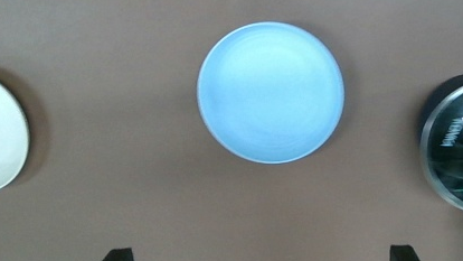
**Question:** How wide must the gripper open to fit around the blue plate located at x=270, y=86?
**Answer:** Roughly 7.9 inches.

